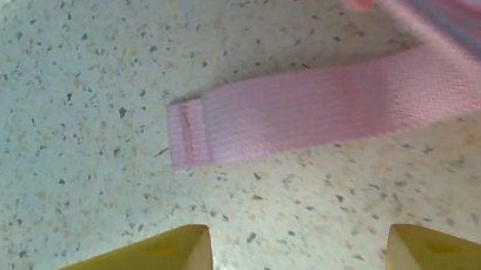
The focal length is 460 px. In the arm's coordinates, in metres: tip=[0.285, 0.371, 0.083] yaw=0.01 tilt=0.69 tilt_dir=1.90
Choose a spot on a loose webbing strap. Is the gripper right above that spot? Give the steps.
Loose webbing strap: pixel (314, 106)
Spot straight below the gripper: (349, 213)
Offset right in the picture ≈ -0.011 m
Offset up in the picture ≈ 0.037 m
Picture right, in the arm's axes = (cos(yaw), sin(yaw)) = (cos(0.01), sin(0.01)) = (1.000, 0.010)
Picture up, in the arm's axes = (-sin(yaw), cos(yaw)) = (-0.010, 1.000)
Move = offset right × picture right + offset up × picture up = -0.011 × (1.000, 0.010) + 0.037 × (-0.010, 1.000) = (-0.011, 0.037) m
Goal = tip + move = (0.285, 0.371) + (-0.011, 0.037) = (0.274, 0.408) m
Distance to move = √((-0.011)² + 0.037²) = 0.039 m
Lined up (within 0.02 m)? 0.039 ≥ 0.02, so no
